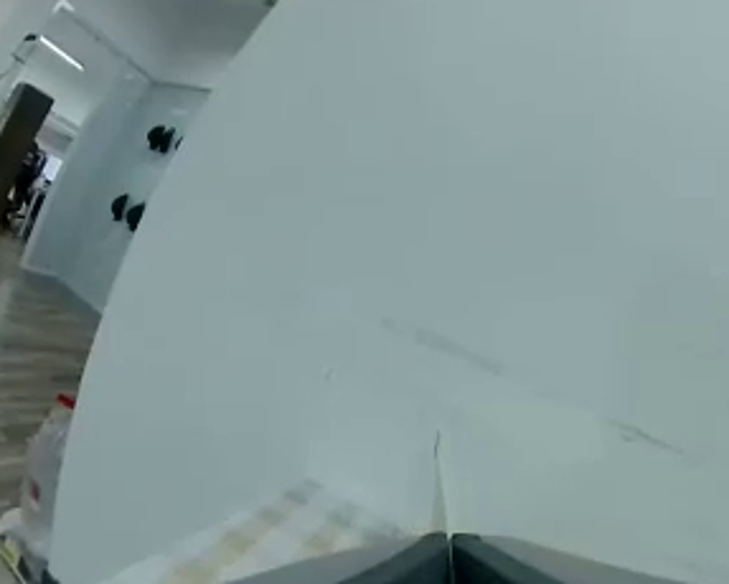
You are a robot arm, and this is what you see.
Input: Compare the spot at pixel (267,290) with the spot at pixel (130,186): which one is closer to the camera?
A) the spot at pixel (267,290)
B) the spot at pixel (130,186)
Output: A)
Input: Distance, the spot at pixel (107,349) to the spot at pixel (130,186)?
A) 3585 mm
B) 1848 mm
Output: A)
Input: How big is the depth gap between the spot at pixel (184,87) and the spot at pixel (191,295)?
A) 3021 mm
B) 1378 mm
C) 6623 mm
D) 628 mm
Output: A)
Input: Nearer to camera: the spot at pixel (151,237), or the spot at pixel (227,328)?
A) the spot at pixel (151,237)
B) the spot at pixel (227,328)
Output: B)
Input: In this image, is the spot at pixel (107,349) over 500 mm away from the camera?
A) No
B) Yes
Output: B)
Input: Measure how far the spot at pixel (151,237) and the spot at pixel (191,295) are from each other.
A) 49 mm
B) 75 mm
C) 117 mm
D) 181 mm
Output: D)
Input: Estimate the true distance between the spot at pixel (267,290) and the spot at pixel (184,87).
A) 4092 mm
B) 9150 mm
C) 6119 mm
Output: A)
